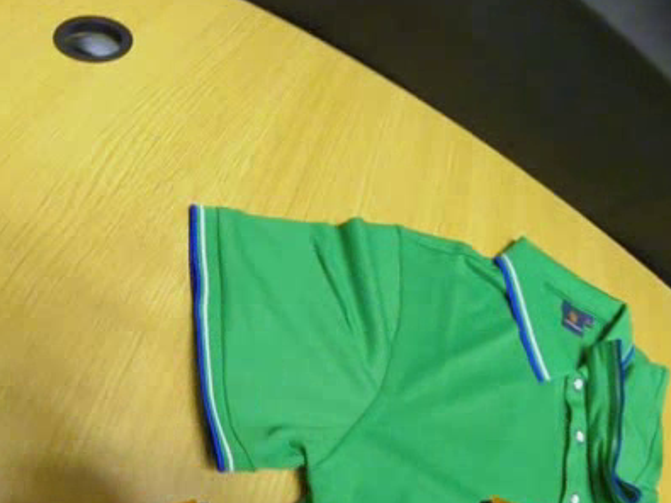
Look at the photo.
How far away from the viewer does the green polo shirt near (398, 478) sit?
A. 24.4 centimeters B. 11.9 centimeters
A
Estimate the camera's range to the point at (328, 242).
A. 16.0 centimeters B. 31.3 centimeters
B
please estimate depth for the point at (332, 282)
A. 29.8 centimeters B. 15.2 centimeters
A
